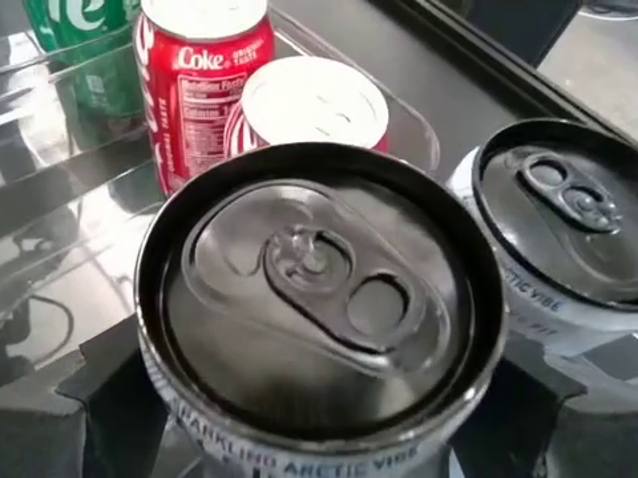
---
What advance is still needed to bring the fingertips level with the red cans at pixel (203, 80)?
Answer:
10.7 cm.
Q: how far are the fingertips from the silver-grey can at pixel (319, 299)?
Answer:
4.2 cm.
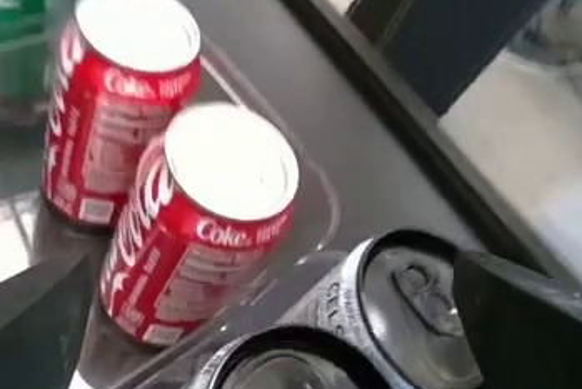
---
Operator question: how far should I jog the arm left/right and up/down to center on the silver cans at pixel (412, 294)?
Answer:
Right by 4.7 cm; down by 3.3 cm.
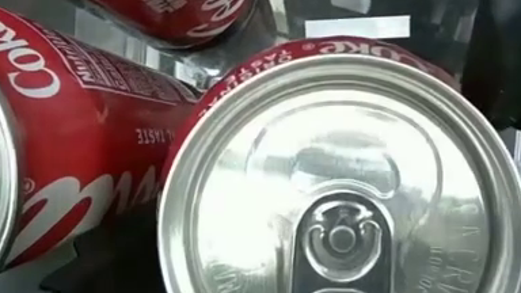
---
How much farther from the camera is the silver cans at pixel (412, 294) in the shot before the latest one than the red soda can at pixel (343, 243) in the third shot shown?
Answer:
9.3 cm.
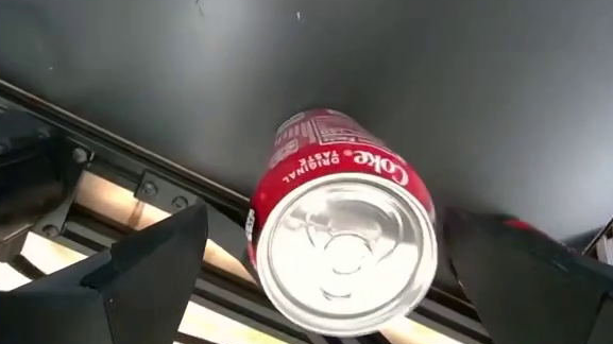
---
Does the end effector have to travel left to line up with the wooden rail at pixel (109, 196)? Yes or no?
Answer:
Yes.
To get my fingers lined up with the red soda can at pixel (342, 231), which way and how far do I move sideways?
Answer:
Right by 0.4 cm.
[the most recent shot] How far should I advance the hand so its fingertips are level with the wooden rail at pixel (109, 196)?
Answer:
10.6 cm.
